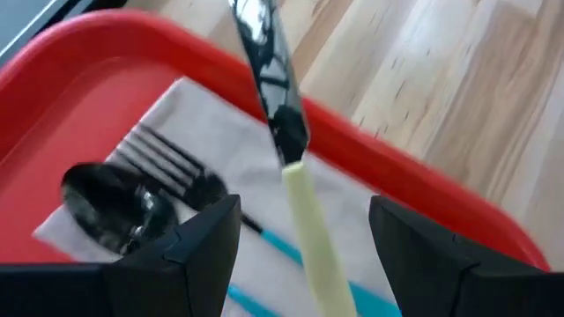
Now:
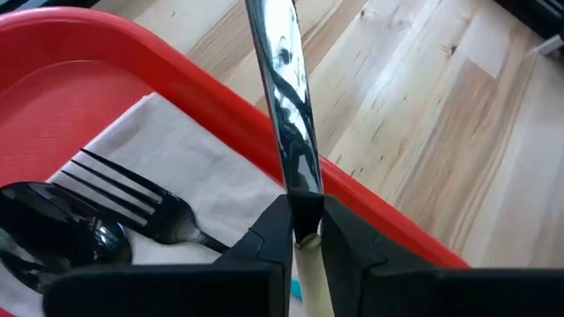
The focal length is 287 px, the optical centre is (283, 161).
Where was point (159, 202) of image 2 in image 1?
[197, 173]
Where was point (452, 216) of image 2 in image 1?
[489, 167]
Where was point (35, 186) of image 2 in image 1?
[100, 163]
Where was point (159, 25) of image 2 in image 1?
[182, 17]
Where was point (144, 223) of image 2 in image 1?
[183, 192]
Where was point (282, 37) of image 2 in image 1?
moved
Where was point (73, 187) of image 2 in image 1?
[126, 163]
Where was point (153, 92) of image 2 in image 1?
[183, 77]
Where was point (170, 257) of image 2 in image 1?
hidden
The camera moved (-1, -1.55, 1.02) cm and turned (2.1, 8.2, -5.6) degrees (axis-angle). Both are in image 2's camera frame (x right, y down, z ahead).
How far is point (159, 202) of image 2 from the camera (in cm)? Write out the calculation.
In image 1: (197, 173)
Lens distortion: small
Corrected for the turn = (197, 173) rotated by (-2.1, -8.2, 5.6) degrees = (148, 173)
Disparity in y = 173 - 202 = -29 px
Pixels from centre = 173 - 161 = 12 px
Depth = (focal length * move down - pixels from centre * move ahead) / disparity = (287 * (-1.55) - 12 * 1.02) / (-29) = (-444.85 - 12.24) / (-29) = -457.09 / (-29) = 15.8 cm
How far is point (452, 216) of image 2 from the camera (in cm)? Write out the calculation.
In image 1: (489, 167)
Lens distortion: small
Corrected for the turn = (489, 167) rotated by (-2.1, -8.2, 5.6) degrees = (431, 193)
Disparity in y = 193 - 216 = -23 px
Pixels from centre = 193 - 161 = 32 px
Depth = (focal length * move down - pixels from centre * move ahead) / disparity = (287 * (-1.55) - 32 * 1.02) / (-23) = (-444.85 - 32.64) / (-23) = -477.49 / (-23) = 20.8 cm
